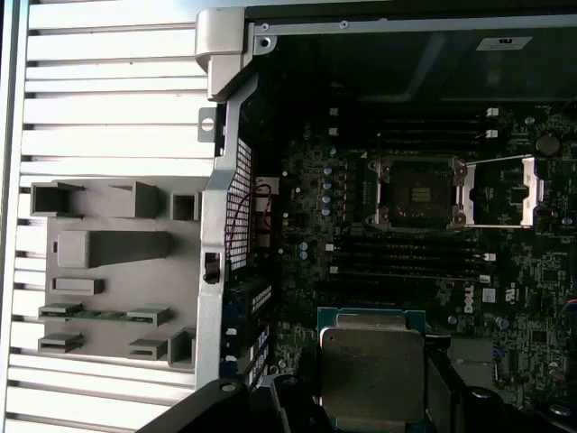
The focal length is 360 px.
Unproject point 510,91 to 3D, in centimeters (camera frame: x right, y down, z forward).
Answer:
(19.8, -11.6, 31.2)

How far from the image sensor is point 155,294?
0.393 m

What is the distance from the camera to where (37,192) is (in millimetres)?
376

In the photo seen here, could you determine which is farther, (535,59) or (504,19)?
(535,59)

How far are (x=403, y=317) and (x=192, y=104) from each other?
0.331 metres

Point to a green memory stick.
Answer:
(100,315)

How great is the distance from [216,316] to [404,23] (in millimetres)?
211

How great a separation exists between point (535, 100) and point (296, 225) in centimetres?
25.3

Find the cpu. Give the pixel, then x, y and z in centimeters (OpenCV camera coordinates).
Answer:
(371, 373), at (3.5, 6.2, 14.7)

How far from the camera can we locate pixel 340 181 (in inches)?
14.07

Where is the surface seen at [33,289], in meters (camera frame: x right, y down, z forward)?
(-0.303, 0.079, 0.424)

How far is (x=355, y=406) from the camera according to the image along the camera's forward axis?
5.77 inches

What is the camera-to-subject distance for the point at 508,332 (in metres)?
0.332

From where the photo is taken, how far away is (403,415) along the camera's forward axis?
144 millimetres

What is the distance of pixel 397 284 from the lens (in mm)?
348

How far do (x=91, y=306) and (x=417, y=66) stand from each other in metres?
0.411

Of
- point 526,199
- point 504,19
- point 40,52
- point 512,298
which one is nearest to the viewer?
point 504,19

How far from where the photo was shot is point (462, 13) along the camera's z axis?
20.6 centimetres
